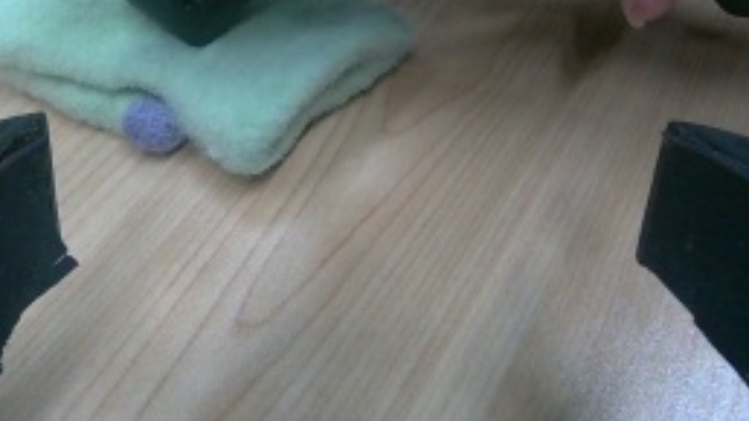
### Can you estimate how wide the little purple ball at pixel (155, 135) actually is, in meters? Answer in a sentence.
In reality, the little purple ball at pixel (155, 135) is 0.016 m wide.

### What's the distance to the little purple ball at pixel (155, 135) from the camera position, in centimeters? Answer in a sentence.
From the viewpoint of this photo, the little purple ball at pixel (155, 135) is 15.6 cm away.

